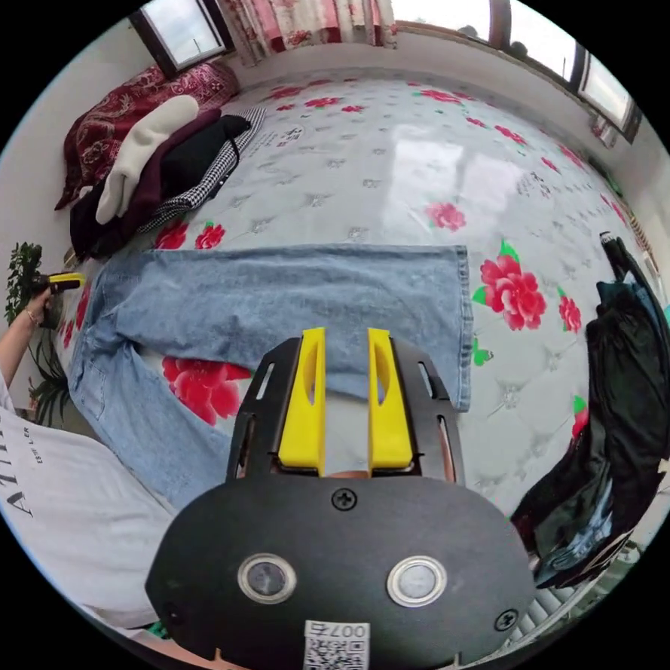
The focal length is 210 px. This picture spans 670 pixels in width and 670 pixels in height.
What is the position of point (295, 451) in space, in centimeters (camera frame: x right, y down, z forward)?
(-1.3, 3.7, 6.1)

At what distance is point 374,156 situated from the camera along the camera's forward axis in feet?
1.135

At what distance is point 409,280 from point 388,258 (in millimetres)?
45

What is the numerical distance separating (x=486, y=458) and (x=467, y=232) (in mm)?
335

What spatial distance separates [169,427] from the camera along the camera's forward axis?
0.263 m

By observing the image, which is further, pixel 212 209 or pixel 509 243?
pixel 212 209

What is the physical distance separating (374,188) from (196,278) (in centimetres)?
35.7

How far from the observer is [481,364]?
0.765ft

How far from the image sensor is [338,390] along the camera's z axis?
247mm

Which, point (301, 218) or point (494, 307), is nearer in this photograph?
point (494, 307)

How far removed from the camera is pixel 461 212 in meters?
0.289

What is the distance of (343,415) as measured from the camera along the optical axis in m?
0.240

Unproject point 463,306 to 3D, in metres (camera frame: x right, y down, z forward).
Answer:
(0.172, -0.039, 0.252)

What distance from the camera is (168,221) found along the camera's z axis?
0.393 m

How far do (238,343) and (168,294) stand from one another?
21.6 cm

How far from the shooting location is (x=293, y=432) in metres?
0.066

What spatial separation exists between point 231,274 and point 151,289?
8.73 inches

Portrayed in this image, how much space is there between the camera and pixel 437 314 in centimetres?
25.2

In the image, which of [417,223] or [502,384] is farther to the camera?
[417,223]

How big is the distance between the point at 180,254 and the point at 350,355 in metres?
0.399

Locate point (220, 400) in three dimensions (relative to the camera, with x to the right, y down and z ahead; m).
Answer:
(-0.161, 0.091, 0.263)
